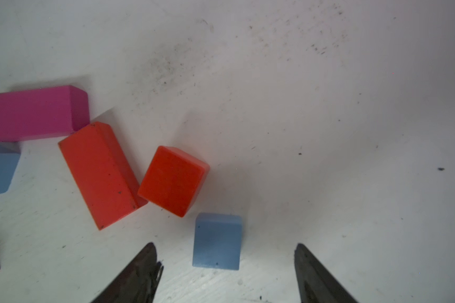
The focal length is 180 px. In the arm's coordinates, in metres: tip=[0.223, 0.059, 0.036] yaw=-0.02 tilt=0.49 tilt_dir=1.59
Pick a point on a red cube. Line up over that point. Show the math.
Red cube: pixel (172, 180)
Where the gripper would land: (228, 238)
Error right in the picture ~ -0.034 m
Error up in the picture ~ 0.036 m
Picture right, in the arm's axes = (cos(yaw), sin(yaw)) = (cos(-0.02), sin(-0.02)) = (1.000, -0.020)
Picture up, in the arm's axes = (-sin(yaw), cos(yaw)) = (0.020, 1.000)
Move = error right * picture right + error up * picture up = -0.034 * (1.000, -0.020) + 0.036 * (0.020, 1.000) = (-0.033, 0.037) m
Target = tip + move = (0.223, 0.059) + (-0.033, 0.037) = (0.190, 0.096) m
Distance to move = sqrt((-0.033)**2 + 0.037**2) = 0.050 m
Already lined up (within 0.02 m)? 0.050 >= 0.02, so no
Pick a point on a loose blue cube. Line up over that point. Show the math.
Loose blue cube: pixel (218, 240)
Where the gripper would land: (228, 238)
Error right in the picture ~ -0.007 m
Error up in the picture ~ -0.001 m
Picture right, in the arm's axes = (cos(yaw), sin(yaw)) = (cos(-0.02), sin(-0.02)) = (1.000, -0.020)
Picture up, in the arm's axes = (-sin(yaw), cos(yaw)) = (0.020, 1.000)
Move = error right * picture right + error up * picture up = -0.007 * (1.000, -0.020) + (-0.001) * (0.020, 1.000) = (-0.007, -0.001) m
Target = tip + move = (0.223, 0.059) + (-0.007, -0.001) = (0.216, 0.058) m
Distance to move = sqrt((-0.007)**2 + (-0.001)**2) = 0.007 m
Already lined up (within 0.02 m)? 0.007 < 0.02, so yes
